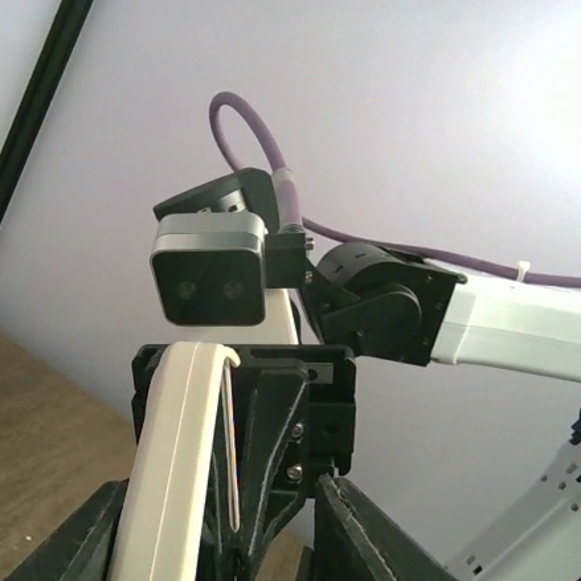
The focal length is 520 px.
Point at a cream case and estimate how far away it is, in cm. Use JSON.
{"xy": [172, 491], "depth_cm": 8.3}
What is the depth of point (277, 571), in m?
0.63
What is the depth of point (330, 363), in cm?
23.3
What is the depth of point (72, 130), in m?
0.80
